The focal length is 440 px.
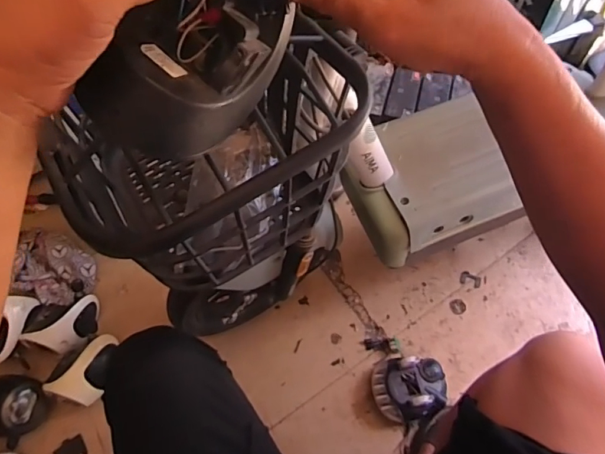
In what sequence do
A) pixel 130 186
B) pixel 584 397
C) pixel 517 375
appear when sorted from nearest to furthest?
pixel 584 397, pixel 517 375, pixel 130 186

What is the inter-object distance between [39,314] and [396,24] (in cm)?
106.2

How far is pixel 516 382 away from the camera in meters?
0.537

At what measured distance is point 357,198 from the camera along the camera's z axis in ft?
2.752

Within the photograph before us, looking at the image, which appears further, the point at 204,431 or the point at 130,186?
the point at 130,186

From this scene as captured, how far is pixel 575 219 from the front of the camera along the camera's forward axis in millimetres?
303

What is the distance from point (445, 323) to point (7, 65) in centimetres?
98.4

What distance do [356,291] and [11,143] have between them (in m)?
0.886

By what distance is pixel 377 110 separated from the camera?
1.111m

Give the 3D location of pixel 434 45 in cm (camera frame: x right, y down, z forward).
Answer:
(7.2, -10.0, 23.1)

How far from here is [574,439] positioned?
1.602ft

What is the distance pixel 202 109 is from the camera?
0.914 feet

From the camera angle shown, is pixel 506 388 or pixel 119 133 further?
pixel 506 388

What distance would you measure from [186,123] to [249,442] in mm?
425

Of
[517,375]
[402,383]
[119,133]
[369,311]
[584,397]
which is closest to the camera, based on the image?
[119,133]

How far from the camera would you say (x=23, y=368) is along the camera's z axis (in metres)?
0.969

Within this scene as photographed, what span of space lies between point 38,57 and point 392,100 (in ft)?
3.289

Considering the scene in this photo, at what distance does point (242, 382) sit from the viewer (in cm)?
92.8

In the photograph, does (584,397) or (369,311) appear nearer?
(584,397)

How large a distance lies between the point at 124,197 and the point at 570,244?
0.511 m

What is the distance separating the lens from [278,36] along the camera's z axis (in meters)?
0.305

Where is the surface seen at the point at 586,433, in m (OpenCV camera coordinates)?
(0.302, 0.218, 0.484)

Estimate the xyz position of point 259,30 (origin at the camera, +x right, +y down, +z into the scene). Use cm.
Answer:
(-3.0, -13.9, 29.7)
